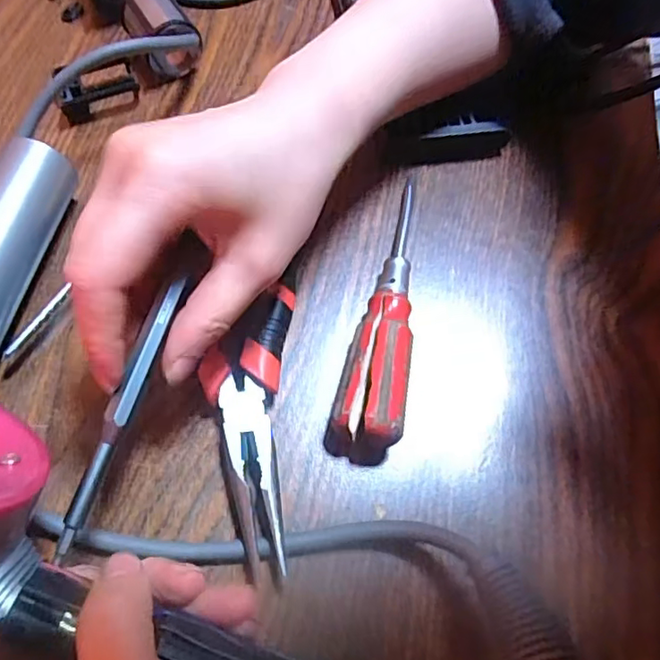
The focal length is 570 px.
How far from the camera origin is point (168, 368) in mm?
192

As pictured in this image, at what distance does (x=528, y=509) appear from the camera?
0.232 m

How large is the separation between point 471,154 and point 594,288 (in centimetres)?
8.9

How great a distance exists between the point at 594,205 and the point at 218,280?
20.1 centimetres

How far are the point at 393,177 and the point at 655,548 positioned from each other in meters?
0.190

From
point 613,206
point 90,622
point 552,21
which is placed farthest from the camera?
point 613,206

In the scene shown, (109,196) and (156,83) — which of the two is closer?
(109,196)

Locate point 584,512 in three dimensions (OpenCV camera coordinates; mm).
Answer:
(92, 68, 234)

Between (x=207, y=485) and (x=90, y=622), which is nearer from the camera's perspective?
(x=90, y=622)

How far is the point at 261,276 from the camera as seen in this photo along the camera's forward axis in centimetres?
19.5

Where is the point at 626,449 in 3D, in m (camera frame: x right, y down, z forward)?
(0.112, 0.046, 0.245)

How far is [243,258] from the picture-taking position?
191mm

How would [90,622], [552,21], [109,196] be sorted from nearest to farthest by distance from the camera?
[90,622] < [109,196] < [552,21]

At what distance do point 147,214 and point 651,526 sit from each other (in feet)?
0.696

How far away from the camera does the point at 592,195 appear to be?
0.983ft

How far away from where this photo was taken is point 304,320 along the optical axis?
0.260 meters

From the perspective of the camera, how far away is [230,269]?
191 millimetres

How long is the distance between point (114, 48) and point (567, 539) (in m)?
0.282

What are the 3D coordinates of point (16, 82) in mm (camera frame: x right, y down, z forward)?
(-185, -145, 307)

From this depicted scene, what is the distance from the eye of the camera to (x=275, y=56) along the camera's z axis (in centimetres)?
32.9

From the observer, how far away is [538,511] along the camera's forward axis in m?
0.232

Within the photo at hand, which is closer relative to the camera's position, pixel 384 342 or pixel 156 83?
pixel 384 342
